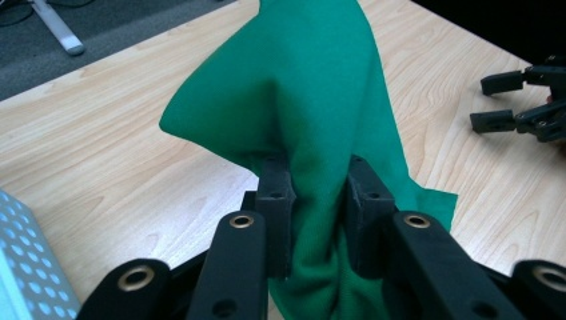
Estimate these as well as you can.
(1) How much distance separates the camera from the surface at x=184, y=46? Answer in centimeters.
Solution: Around 37.4 cm
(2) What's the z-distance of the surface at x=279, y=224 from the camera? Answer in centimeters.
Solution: Around 7.8 cm
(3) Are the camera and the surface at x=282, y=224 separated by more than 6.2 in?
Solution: No
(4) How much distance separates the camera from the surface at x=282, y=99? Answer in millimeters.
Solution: Around 93 mm
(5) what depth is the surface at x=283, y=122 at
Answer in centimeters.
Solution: Around 9.6 cm
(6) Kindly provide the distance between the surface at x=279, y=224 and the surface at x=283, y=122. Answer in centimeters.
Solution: Around 3.5 cm
